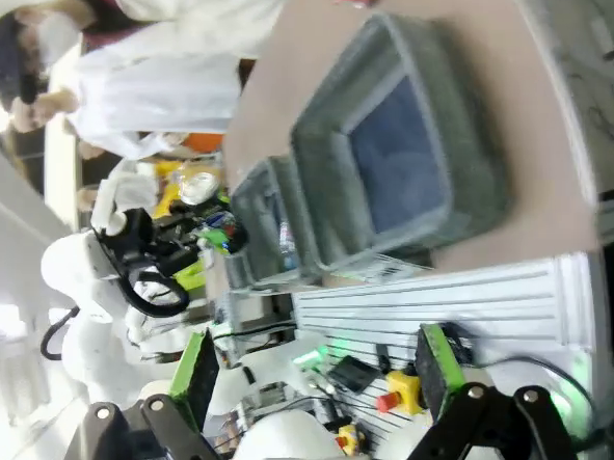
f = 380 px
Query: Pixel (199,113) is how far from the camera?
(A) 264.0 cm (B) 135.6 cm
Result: B
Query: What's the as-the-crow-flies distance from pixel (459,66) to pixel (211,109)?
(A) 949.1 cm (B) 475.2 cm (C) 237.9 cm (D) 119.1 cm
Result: D
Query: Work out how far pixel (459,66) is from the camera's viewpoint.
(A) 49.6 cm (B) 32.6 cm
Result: B
